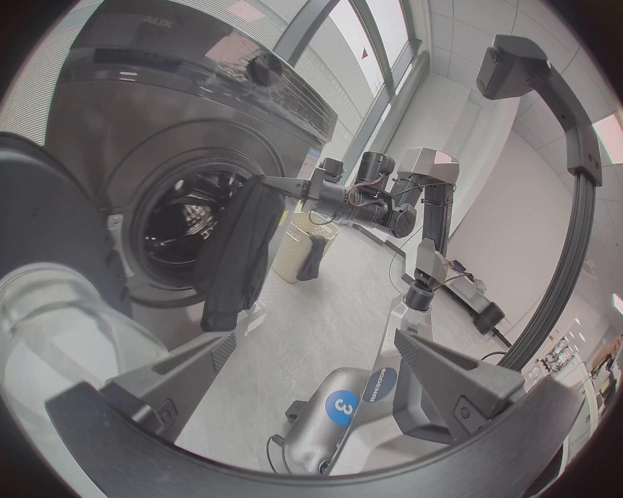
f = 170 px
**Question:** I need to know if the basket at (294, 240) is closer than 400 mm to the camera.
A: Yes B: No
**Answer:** B: No

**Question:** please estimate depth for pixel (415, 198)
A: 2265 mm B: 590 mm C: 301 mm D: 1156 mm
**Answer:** C: 301 mm

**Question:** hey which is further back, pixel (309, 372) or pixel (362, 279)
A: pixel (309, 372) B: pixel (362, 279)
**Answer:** B: pixel (362, 279)

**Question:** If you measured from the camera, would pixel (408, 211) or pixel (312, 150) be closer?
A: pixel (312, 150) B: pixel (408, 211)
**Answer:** B: pixel (408, 211)

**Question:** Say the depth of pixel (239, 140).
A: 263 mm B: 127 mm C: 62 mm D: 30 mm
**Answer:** A: 263 mm

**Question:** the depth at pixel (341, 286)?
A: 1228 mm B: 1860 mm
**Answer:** A: 1228 mm

